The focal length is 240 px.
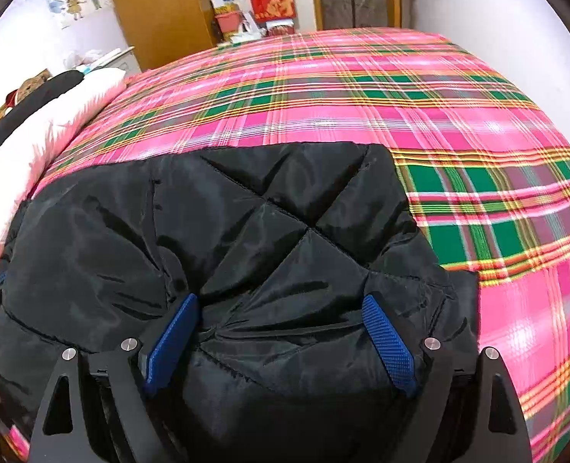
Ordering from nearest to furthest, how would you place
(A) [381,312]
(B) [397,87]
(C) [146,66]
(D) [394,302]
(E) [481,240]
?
1. (A) [381,312]
2. (D) [394,302]
3. (E) [481,240]
4. (B) [397,87]
5. (C) [146,66]

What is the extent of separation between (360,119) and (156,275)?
0.954ft

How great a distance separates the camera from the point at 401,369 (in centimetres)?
6.4

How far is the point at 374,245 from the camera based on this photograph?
0.441ft

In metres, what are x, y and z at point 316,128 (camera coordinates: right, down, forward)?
(0.039, -0.128, 0.273)

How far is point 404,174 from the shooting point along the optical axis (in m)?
0.211

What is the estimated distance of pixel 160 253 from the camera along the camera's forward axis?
132 mm

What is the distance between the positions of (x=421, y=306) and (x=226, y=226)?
121 mm

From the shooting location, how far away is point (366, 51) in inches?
17.44

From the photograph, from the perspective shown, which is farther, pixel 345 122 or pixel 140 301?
pixel 345 122

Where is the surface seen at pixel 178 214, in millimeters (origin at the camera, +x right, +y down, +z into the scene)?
(-65, -11, 135)

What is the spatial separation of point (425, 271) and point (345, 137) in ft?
0.624

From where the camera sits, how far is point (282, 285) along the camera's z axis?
0.398ft

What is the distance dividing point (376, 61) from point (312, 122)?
0.311 meters

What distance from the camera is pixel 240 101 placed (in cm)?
36.0

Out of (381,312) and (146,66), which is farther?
(146,66)

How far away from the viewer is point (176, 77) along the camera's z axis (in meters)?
0.574

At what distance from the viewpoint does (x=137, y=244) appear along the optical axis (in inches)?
5.36

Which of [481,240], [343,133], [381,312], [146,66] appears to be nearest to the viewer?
[381,312]

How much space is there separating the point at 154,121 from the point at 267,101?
24.8cm

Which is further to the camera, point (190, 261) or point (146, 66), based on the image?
point (146, 66)

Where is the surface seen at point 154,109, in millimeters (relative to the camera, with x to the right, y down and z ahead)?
(-306, -292, 442)

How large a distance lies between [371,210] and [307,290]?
61 mm
